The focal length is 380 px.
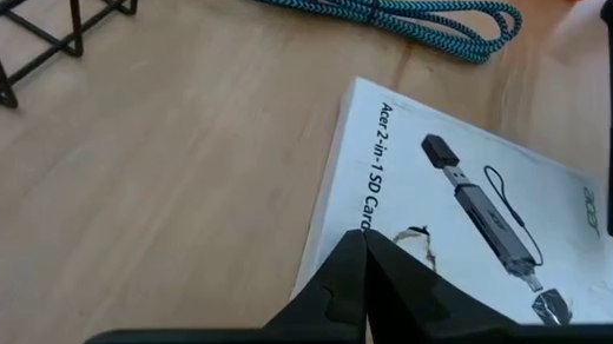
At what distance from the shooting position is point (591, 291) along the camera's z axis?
0.400 ft

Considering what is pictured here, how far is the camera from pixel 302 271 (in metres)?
0.107

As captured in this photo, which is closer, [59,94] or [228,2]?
[59,94]

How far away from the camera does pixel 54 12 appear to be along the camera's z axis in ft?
0.398

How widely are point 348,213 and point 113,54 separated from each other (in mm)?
88

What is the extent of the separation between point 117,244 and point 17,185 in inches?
1.15

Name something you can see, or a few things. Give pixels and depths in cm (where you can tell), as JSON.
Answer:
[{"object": "white printed card packet", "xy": [473, 231], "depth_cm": 11.6}, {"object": "teal braided cable", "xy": [391, 7]}]

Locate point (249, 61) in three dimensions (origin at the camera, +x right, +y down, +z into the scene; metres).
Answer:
(-0.019, -0.038, 0.131)

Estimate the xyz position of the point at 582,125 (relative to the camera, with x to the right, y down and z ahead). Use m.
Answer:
(0.123, -0.021, 0.163)

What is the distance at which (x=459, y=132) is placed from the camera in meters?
0.131

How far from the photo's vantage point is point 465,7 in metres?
0.157

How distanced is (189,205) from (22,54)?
65 millimetres

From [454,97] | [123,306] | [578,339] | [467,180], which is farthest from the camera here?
[454,97]

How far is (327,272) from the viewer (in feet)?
0.253

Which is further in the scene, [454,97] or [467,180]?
[454,97]

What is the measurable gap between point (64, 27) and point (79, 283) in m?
0.078

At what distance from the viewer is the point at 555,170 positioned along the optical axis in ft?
0.456

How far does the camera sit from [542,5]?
0.198 metres
